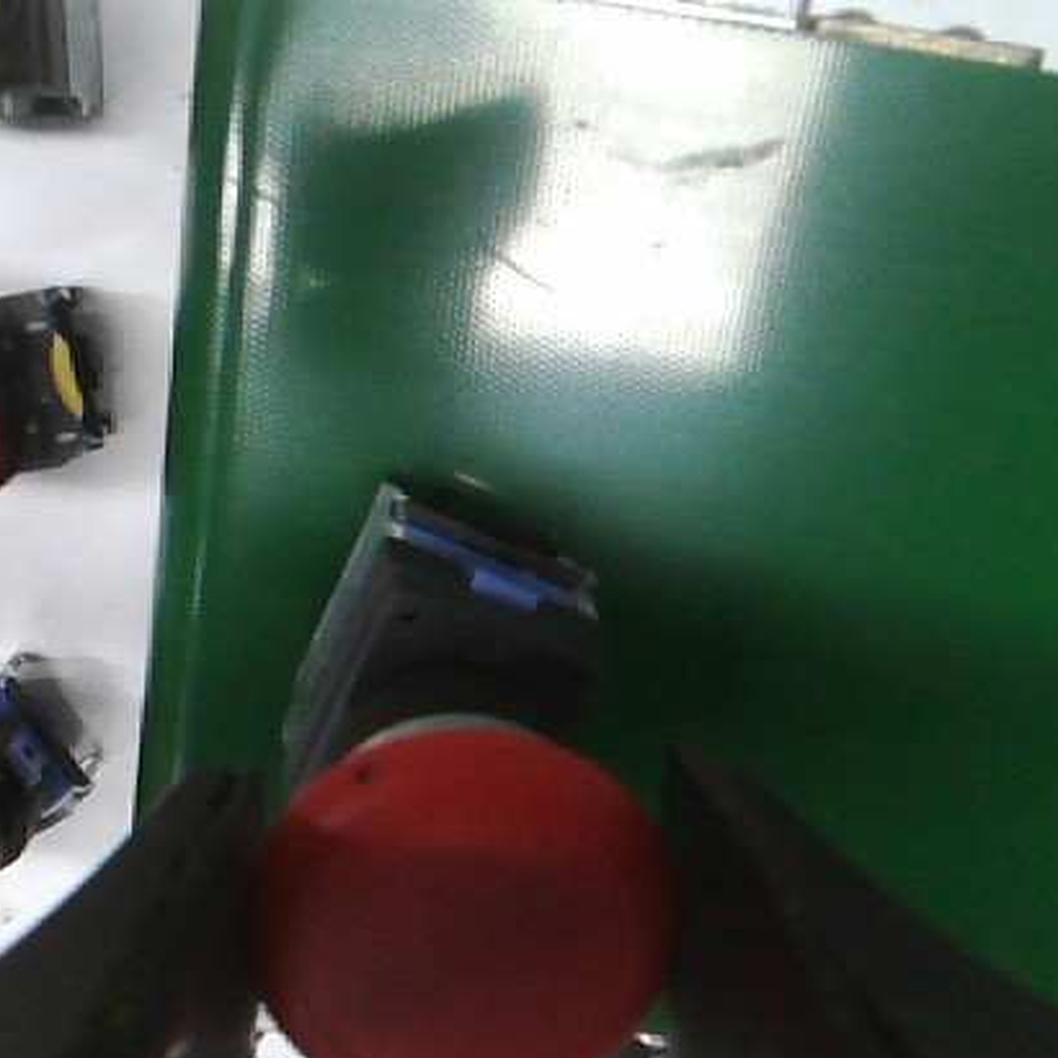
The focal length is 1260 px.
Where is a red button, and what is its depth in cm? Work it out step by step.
Position in the image: (468, 888)
Edges: (259, 919), (672, 919)
Size in pixels = 672 - 259 = 413 px
Physical size ≈ 3.7 cm
Depth = focal length · physical size / size in pixels = 1260 · 3.7 / 413 = 11.3 cm
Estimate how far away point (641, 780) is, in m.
0.19
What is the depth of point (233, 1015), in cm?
11.0
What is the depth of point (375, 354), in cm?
17.5
